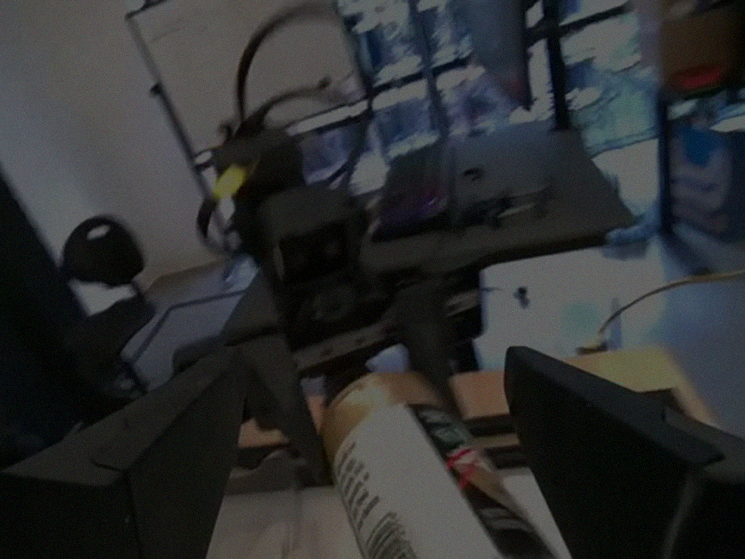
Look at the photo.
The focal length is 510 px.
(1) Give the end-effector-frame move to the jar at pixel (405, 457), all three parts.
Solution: 0.6 in to the right, 2.5 in down and 1.8 in forward
